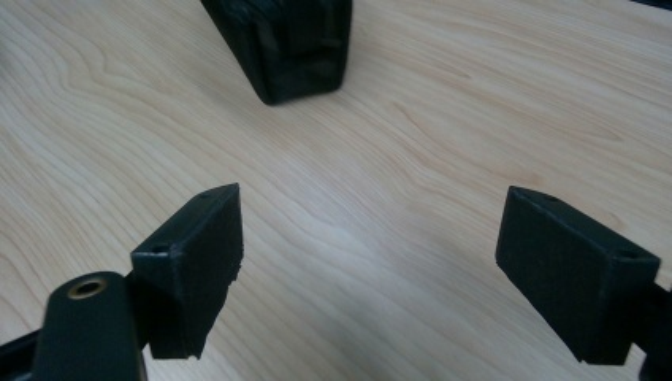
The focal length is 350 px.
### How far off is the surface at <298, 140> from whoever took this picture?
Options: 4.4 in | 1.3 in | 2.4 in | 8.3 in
8.3 in

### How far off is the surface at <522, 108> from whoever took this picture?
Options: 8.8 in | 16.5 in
8.8 in

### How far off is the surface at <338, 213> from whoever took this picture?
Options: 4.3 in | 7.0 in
7.0 in

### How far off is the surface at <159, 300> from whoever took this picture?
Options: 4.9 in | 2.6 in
2.6 in

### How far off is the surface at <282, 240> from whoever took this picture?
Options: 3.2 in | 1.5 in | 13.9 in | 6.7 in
6.7 in

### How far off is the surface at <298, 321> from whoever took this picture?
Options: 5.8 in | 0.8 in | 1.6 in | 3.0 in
5.8 in

